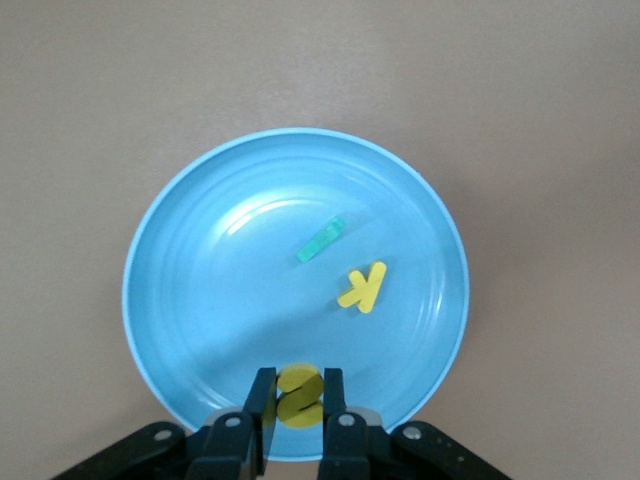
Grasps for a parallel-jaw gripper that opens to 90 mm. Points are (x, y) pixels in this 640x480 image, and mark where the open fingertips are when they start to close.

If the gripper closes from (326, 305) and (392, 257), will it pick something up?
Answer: Yes

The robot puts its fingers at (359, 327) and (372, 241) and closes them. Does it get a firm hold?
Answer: Yes

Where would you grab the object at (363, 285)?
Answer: [[323, 314], [400, 253]]

